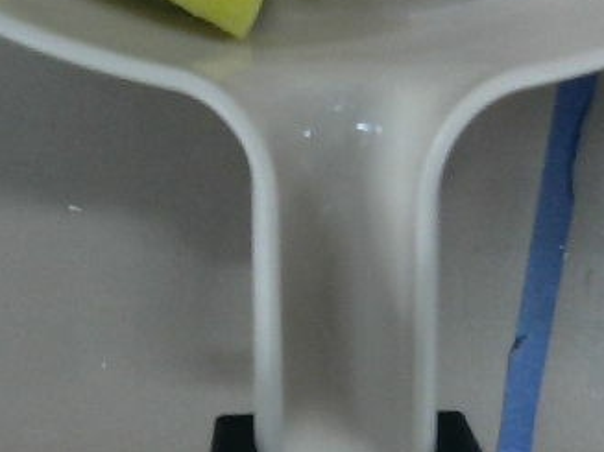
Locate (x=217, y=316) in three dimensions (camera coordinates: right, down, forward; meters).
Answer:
(-0.024, 0.025, 0.241)

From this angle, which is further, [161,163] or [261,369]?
[161,163]

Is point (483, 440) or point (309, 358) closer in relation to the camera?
point (309, 358)

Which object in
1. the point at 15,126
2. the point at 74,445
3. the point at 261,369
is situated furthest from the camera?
the point at 74,445

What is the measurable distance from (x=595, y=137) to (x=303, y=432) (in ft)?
0.40

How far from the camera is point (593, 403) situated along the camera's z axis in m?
0.25

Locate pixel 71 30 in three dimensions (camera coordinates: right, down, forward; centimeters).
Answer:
(-4.2, -3.6, 15.9)

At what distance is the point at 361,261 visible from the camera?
159 millimetres

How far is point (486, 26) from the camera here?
19.2cm

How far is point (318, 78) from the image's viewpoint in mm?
163

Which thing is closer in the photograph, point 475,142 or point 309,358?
point 309,358

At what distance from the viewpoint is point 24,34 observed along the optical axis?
0.15m

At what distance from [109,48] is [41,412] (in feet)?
0.43

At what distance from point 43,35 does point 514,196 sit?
133 millimetres

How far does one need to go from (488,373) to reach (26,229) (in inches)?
5.34

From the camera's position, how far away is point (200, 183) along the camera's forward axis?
23.0cm

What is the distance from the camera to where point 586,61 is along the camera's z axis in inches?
6.03

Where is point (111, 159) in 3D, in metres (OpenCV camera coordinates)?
(-0.050, -0.017, 0.227)

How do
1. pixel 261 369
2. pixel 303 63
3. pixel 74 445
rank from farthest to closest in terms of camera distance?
pixel 74 445 → pixel 303 63 → pixel 261 369

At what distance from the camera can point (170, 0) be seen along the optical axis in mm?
181

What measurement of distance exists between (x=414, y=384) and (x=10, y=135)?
0.13m

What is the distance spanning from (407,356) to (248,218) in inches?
3.43

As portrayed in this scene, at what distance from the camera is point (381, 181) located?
159mm
